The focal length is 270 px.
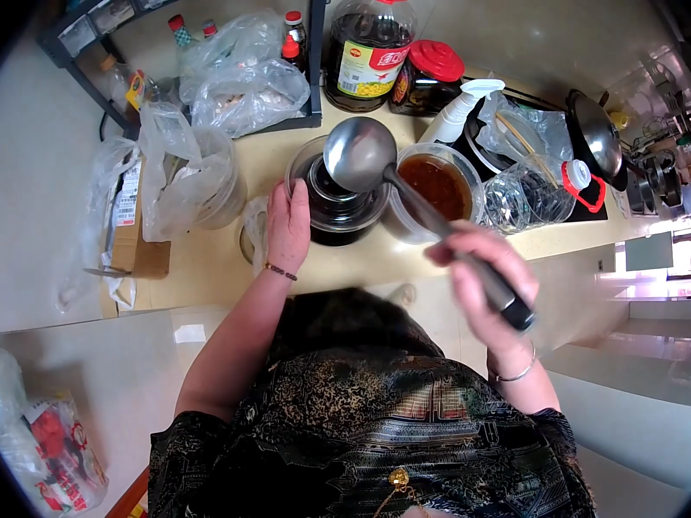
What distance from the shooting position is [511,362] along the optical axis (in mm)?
214

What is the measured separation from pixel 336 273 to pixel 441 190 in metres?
0.256

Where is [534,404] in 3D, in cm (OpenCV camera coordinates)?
(22.6, 17.8, 22.6)

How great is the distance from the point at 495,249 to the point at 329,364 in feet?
0.572

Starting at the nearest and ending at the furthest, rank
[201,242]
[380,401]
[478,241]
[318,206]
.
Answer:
[478,241] < [380,401] < [318,206] < [201,242]

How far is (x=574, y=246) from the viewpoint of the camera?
0.620 metres

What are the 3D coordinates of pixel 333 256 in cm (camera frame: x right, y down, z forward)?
(-2.4, -0.6, 52.6)

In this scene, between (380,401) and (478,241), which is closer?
(478,241)

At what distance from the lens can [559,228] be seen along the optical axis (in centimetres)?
62.3

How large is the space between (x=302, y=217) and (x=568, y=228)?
82.5cm

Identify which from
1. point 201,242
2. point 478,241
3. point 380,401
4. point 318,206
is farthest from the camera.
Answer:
point 201,242

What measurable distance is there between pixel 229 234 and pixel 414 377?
0.441m

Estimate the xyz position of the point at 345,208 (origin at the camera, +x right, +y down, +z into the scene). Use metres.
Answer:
(0.000, -0.071, 0.370)

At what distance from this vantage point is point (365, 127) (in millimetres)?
279

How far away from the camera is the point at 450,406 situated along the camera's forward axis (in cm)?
19.9

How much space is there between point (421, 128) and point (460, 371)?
1.813ft

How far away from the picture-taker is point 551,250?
59.7 centimetres

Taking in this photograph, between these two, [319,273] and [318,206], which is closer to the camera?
[318,206]

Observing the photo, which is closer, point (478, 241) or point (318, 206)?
point (478, 241)

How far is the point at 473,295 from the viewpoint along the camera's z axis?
17.6 centimetres

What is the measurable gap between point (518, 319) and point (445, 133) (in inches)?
17.53

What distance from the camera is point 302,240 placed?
1.061 feet

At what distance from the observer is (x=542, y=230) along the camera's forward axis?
0.609 meters
